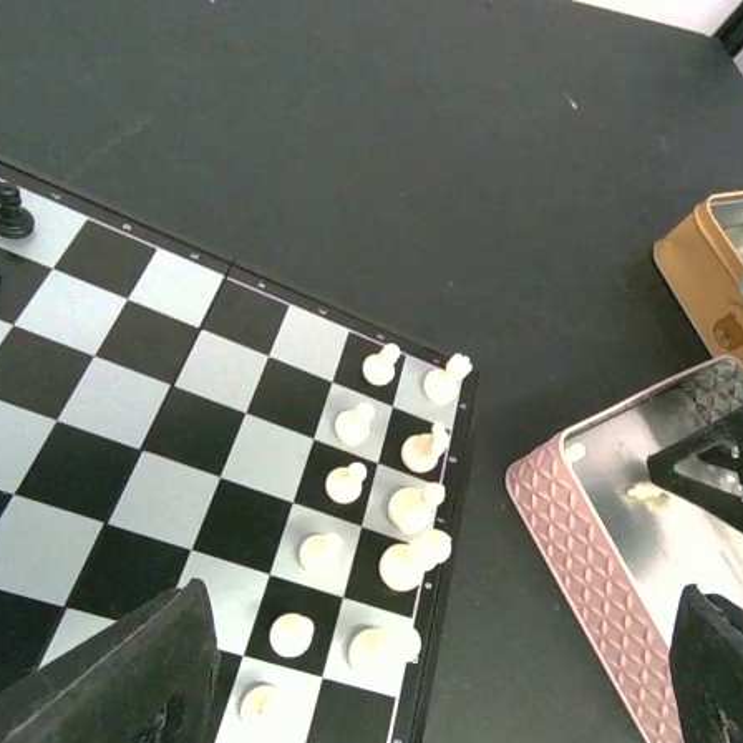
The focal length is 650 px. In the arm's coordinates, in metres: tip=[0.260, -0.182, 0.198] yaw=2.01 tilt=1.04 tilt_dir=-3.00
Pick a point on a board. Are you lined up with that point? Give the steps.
Board: pixel (125, 440)
Spot straight below the gripper: (230, 712)
Gap right in the image ≈ -0.056 m
Gap up in the image ≈ 0.096 m
Image right, in the arm's axes = (cos(yaw), sin(yaw)) = (cos(2.01), sin(2.01)) = (-0.425, 0.905)
Image up, in the arm's axes = (-sin(yaw), cos(yaw)) = (-0.905, -0.425)
Move = gap right × image right + gap up × image up = -0.056 × (-0.425, 0.905) + 0.096 × (-0.905, -0.425) = (-0.063, -0.091) m
Goal = tip + move = (0.260, -0.182) + (-0.063, -0.091) = (0.197, -0.273) m
Distance to move = √((-0.063)² + (-0.091)²) = 0.111 m
Lined up (within 0.02 m)? 0.111 ≥ 0.02, so no
